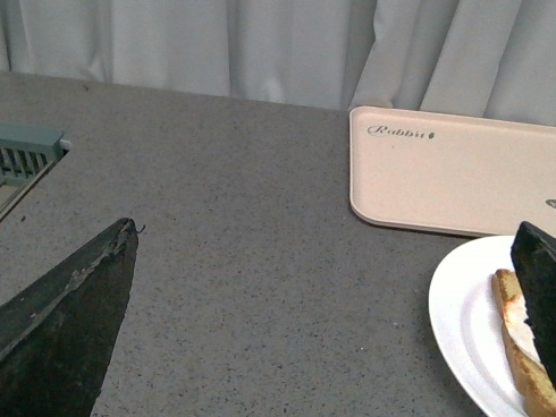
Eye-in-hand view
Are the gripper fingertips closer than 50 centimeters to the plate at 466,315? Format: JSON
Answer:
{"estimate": true}
